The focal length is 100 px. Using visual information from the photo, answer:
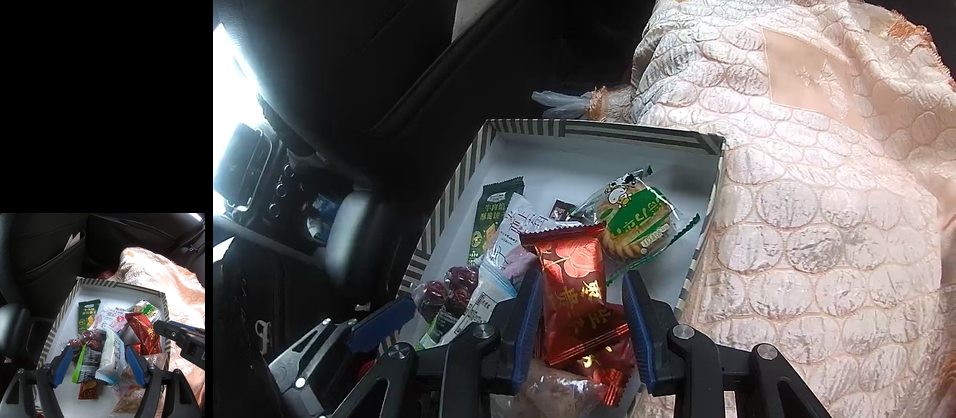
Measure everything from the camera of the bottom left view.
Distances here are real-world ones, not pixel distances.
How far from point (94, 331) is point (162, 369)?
0.125 meters

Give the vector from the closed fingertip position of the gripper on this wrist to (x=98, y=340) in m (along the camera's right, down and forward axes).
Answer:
(-0.001, -0.001, 0.027)

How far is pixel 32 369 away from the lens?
0.468ft

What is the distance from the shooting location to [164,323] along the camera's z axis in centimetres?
10.2

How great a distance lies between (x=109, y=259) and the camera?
61.6cm

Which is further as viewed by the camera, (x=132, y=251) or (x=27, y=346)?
(x=132, y=251)

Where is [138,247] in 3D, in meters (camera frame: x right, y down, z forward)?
(0.224, -0.419, 0.452)

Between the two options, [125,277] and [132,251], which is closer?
[125,277]

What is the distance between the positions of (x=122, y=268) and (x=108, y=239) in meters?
0.337

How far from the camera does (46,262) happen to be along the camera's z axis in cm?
16.2

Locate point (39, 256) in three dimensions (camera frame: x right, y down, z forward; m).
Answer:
(-0.131, -0.129, 0.146)

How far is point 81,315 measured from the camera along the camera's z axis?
0.206m

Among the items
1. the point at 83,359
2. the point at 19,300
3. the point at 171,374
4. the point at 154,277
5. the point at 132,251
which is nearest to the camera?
the point at 171,374

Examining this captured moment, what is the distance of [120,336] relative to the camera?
16.7 cm

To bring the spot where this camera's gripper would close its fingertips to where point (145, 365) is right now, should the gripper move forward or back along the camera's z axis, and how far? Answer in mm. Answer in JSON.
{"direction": "back", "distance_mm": 55}

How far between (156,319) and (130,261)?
291 mm

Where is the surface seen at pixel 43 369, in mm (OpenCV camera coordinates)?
(-49, 44, 60)

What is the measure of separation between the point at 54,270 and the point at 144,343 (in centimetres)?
25.1

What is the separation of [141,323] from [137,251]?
18.59 inches

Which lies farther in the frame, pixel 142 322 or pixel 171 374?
pixel 142 322

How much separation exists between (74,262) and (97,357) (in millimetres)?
317

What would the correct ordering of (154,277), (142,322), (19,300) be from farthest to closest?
(154,277)
(19,300)
(142,322)

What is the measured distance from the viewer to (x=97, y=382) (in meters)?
0.142

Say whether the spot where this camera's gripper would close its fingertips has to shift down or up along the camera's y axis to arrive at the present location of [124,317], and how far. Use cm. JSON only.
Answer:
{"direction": "up", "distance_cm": 3.9}

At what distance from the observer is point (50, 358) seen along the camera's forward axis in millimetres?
162

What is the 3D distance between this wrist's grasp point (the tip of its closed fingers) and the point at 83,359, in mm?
31

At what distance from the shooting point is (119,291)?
0.236 metres
